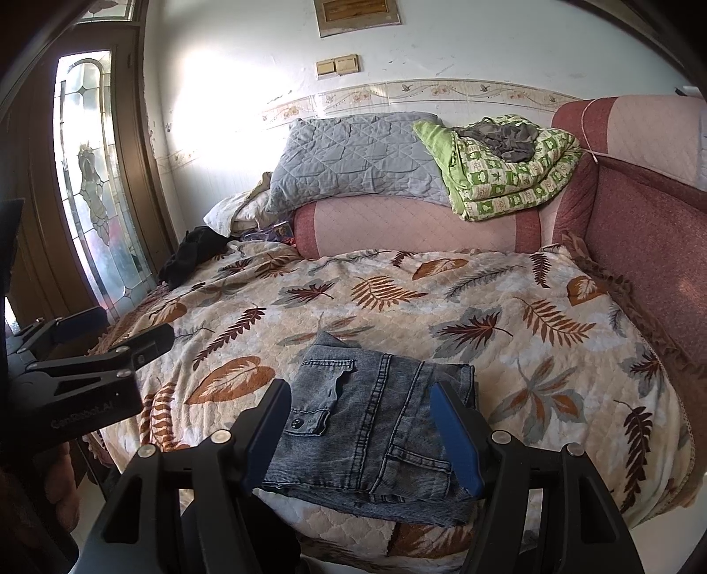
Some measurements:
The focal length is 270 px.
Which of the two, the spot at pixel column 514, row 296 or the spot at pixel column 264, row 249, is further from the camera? The spot at pixel column 264, row 249
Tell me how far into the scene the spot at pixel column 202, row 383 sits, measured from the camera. 404mm
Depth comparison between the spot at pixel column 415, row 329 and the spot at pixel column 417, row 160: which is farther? The spot at pixel column 417, row 160
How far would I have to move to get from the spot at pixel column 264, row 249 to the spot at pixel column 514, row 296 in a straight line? 765mm
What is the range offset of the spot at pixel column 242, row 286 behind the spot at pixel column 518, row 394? 411mm
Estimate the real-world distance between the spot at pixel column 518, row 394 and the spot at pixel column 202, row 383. 497mm
